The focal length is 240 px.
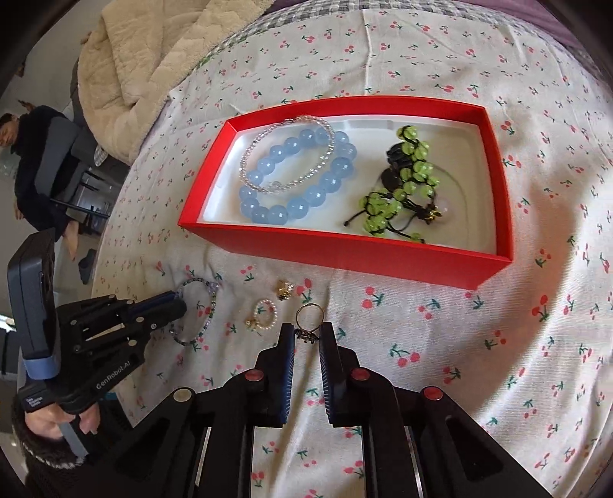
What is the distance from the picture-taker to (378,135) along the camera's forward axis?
0.119 m

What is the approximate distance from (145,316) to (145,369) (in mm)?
86

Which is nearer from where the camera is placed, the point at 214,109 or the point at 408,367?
the point at 408,367

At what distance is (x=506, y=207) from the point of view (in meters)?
0.069

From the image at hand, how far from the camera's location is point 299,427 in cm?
12.7

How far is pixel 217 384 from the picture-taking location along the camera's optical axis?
15.7cm

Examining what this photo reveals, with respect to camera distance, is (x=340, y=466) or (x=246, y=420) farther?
(x=340, y=466)

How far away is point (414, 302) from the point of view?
12.6cm

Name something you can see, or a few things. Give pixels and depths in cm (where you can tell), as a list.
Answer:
- red box (345, 245): 9.9 cm
- pearl earring (264, 313): 16.1 cm
- thin green bead bracelet (199, 313)
- clear bead bracelet (287, 153)
- blue bead bracelet (315, 195)
- beige blanket (153, 50)

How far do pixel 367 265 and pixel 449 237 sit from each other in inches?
1.76

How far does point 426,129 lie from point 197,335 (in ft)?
0.716

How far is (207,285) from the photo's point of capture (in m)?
0.180

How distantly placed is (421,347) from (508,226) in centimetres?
8.3

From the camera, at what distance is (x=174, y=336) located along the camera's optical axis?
182 millimetres

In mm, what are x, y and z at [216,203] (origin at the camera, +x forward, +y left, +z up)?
(149, 63, 45)

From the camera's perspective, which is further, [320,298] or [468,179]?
[320,298]

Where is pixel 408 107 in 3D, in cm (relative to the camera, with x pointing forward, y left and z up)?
(10.3, -5.7, 9.2)

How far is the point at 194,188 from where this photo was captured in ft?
0.456
